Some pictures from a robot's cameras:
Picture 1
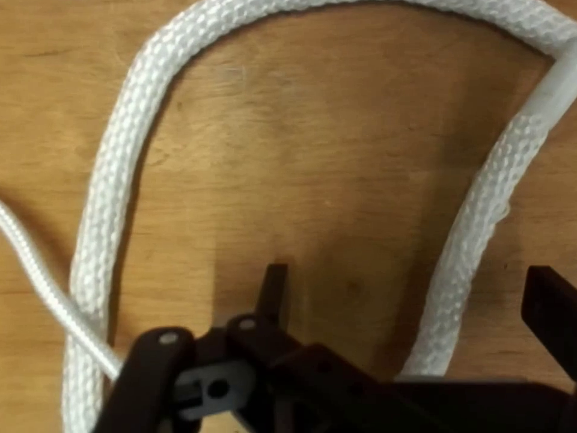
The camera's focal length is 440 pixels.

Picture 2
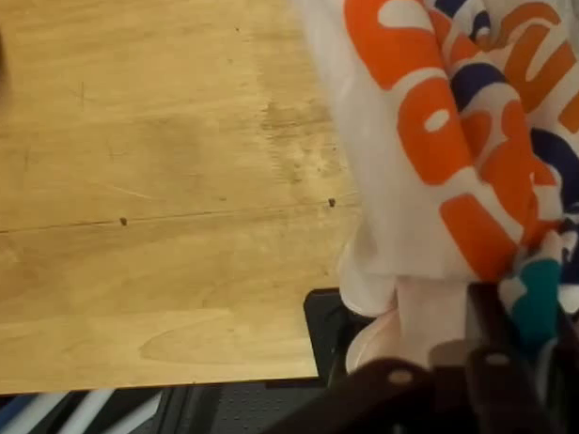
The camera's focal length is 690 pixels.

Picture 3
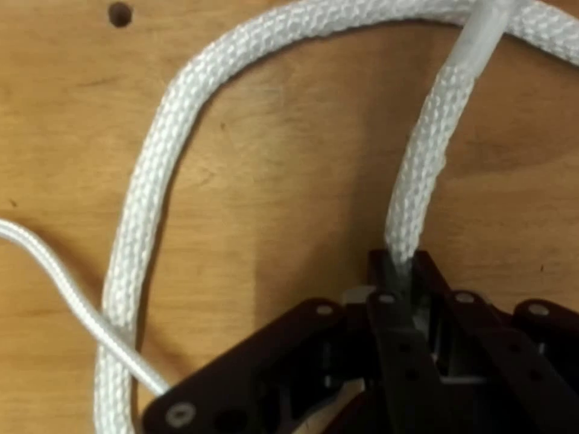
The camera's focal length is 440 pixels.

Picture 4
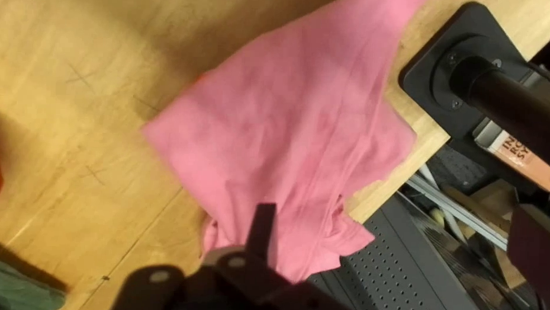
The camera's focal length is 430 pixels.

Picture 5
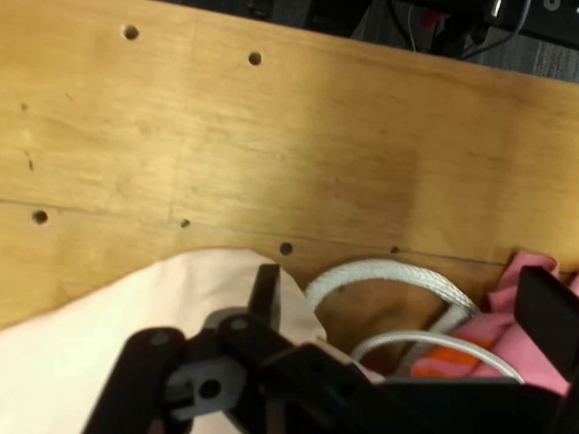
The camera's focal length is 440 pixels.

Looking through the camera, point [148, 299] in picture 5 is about 30 centimeters away.
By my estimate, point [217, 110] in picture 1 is 17 centimeters from the camera.
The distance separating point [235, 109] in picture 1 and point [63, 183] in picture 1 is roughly 7 centimeters.
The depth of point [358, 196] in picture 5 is 31 centimeters.
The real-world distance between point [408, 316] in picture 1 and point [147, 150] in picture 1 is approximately 12 centimeters.
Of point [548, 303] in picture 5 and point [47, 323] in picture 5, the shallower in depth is point [548, 303] in picture 5.
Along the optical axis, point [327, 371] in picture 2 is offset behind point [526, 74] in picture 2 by 35 centimeters.
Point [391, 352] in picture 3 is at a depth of 9 centimeters.
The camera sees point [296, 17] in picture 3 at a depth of 16 centimeters.
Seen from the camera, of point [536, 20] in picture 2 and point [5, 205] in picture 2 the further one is point [5, 205] in picture 2.
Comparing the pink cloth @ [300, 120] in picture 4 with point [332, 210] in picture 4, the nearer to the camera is the pink cloth @ [300, 120] in picture 4.
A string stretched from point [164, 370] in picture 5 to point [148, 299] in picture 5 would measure 21 centimeters.
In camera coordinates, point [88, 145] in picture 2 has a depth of 50 centimeters.
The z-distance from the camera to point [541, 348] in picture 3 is 11 centimeters.
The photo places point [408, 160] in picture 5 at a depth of 31 centimeters.
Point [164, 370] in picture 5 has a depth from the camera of 10 centimeters.
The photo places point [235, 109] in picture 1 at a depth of 17 centimeters.
